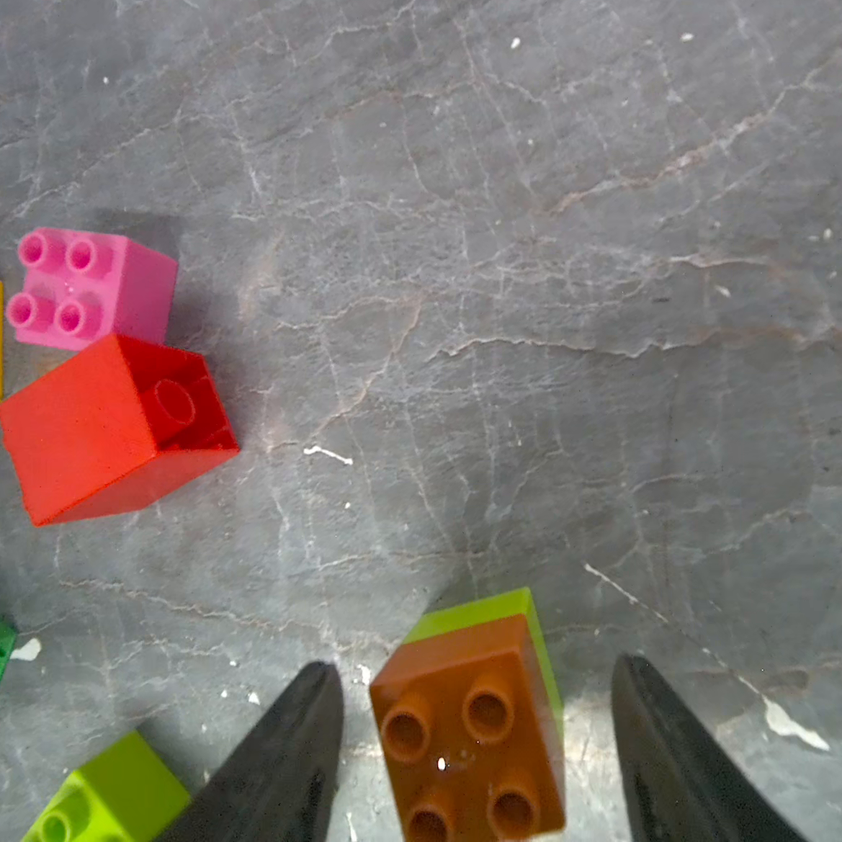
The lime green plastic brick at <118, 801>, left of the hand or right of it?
I'm going with left.
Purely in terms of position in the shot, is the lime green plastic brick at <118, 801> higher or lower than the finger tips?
The lime green plastic brick at <118, 801> is lower in the shot.
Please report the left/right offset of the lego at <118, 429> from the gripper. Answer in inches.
Estimate: 3.4 in left.
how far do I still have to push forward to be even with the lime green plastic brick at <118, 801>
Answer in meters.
Still 0.008 m.
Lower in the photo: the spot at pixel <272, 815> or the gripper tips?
In the photo, the spot at pixel <272, 815> appears lower than the gripper tips.
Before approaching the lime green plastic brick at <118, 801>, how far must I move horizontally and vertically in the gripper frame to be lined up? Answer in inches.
Move 3.8 in left and 2.3 in down.
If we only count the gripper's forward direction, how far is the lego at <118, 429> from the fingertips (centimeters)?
3.9 cm ahead.
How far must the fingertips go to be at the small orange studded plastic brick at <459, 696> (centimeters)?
Approximately 0.6 cm.
